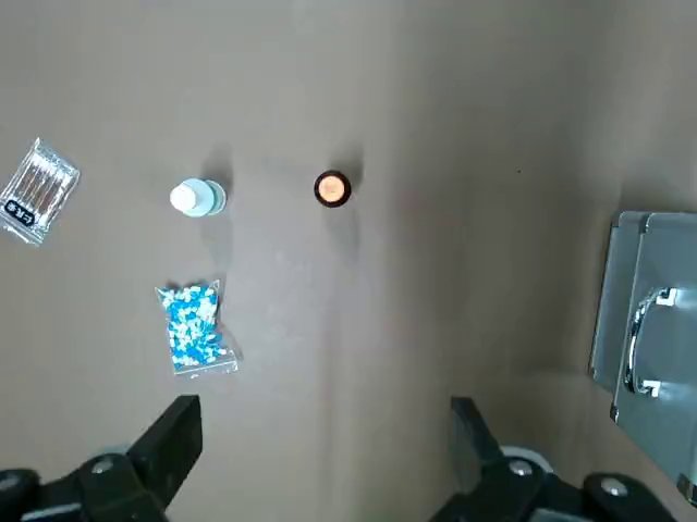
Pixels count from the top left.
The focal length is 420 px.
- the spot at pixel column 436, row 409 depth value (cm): 62.5
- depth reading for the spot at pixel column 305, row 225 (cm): 58.0
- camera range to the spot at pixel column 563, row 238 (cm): 58.6
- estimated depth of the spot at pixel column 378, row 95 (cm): 55.3
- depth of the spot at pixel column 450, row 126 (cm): 56.1
